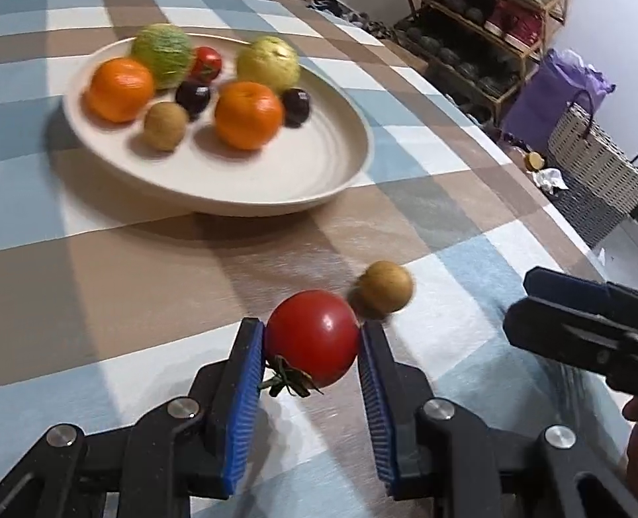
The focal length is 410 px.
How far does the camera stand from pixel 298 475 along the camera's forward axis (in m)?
0.138

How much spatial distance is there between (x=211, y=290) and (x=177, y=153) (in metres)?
0.093

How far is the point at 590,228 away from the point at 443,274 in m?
1.111

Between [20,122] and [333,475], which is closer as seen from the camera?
[333,475]

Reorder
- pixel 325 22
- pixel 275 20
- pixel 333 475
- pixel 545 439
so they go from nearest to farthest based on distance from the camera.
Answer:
pixel 545 439 → pixel 333 475 → pixel 275 20 → pixel 325 22

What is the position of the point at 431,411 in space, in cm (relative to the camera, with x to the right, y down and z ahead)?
(2.4, 3.3, 8.0)

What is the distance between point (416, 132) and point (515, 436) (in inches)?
13.01

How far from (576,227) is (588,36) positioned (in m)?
0.903

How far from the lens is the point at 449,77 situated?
61.38 inches

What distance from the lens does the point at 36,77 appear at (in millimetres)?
224

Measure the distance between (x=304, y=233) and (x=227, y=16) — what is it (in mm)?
346

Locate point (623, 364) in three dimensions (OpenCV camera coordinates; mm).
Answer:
(108, 40, 112)

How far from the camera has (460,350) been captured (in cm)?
20.7

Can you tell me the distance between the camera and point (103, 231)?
6.83 inches

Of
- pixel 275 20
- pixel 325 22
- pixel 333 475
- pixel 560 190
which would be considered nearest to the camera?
pixel 333 475

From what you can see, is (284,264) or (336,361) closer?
(336,361)

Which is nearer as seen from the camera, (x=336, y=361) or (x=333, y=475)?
(x=336, y=361)

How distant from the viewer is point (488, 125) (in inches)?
59.52

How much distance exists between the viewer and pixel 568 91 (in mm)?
1124

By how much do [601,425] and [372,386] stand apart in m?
0.219

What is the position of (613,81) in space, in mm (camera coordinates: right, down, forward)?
(1206, -689, 1217)

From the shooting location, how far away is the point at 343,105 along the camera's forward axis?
0.950 feet

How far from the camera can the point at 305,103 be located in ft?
0.903
